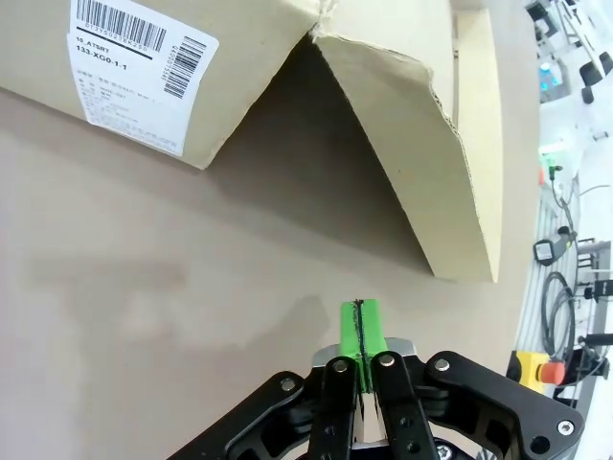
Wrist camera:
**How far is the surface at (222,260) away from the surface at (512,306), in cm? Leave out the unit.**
28.6

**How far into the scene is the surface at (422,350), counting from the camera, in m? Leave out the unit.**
0.232

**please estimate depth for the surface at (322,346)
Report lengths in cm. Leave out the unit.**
19.3

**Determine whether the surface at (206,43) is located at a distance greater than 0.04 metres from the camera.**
yes

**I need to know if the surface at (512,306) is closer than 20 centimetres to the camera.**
no

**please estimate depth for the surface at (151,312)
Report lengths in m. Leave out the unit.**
0.151

